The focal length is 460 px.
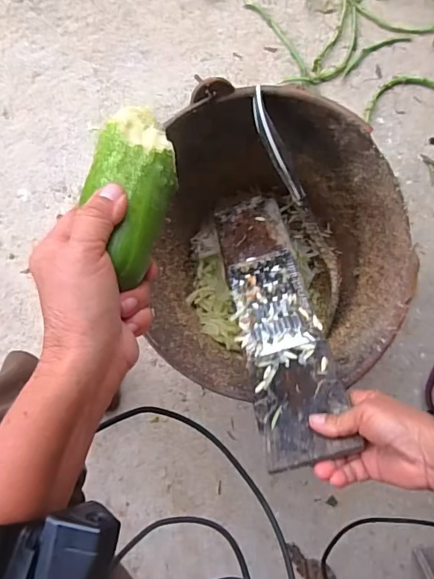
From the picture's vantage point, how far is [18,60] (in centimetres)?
75.8

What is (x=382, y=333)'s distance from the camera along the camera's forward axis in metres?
0.470

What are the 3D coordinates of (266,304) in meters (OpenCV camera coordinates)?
(0.053, 0.017, 0.485)

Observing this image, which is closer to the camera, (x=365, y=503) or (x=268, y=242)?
(x=268, y=242)

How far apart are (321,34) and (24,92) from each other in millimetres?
475

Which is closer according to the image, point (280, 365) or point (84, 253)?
point (84, 253)

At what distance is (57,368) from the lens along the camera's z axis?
0.254m

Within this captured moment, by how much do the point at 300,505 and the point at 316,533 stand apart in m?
0.046

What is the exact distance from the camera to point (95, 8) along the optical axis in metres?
0.755

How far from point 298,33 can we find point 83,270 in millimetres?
638

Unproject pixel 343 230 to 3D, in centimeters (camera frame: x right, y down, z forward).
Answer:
(18.1, -8.3, 65.2)

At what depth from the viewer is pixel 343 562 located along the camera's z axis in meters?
0.668

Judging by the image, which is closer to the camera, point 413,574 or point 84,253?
point 84,253

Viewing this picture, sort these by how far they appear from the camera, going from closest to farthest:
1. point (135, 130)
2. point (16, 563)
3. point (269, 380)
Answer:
point (16, 563)
point (135, 130)
point (269, 380)

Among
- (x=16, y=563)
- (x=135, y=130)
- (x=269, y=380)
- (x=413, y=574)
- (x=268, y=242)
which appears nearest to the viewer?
(x=16, y=563)

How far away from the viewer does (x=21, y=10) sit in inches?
30.00

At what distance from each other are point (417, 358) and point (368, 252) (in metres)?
0.218

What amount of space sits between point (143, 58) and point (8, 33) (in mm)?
222

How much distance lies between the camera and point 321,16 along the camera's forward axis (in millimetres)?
716

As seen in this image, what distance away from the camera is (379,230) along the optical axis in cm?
53.4

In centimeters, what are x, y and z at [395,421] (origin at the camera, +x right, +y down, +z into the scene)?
(13.6, 10.0, 34.2)

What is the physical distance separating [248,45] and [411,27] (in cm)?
24.7

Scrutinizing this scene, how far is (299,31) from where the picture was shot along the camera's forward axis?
724mm
